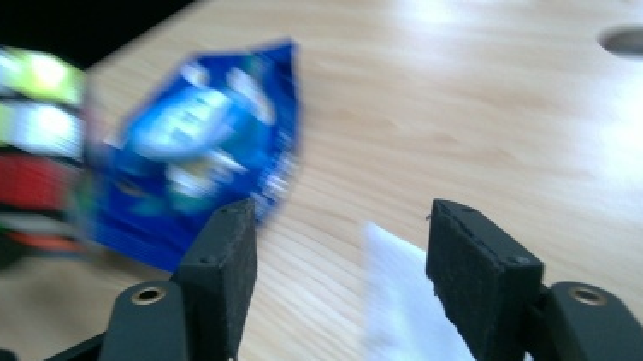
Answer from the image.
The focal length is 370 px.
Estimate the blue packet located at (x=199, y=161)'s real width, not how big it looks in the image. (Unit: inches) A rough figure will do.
about 8 in
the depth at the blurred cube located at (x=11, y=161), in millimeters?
about 165 mm
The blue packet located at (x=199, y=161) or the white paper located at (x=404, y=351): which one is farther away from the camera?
the blue packet
